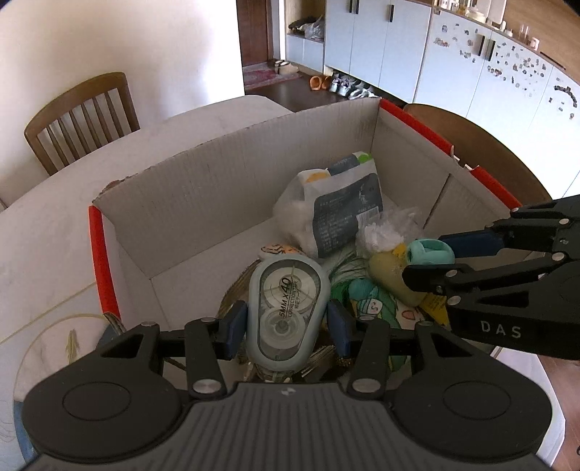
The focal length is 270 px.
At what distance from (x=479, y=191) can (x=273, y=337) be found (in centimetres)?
19.8

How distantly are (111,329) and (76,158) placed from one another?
3.261 feet

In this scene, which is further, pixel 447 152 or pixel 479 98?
pixel 479 98

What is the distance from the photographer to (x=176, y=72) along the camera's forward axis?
90.5 centimetres

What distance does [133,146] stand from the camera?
1.240 ft

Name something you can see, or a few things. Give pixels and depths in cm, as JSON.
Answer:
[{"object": "correction tape", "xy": [288, 315], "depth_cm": 15.0}]

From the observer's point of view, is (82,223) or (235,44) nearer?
(82,223)

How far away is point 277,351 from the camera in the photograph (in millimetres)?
137

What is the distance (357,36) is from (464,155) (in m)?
1.890

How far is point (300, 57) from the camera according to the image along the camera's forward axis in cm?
230.1

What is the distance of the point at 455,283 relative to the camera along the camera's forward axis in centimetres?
11.7

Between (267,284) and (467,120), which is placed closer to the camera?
(267,284)

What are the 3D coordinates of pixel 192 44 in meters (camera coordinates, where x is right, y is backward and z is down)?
(-0.392, -0.845, -0.810)

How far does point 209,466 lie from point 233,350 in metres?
0.070

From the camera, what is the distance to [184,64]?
2.941ft

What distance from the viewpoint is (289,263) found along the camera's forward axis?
17.1 cm

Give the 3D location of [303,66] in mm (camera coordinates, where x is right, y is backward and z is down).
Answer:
(166, -2339, -1778)

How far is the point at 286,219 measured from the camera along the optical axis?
0.729 ft
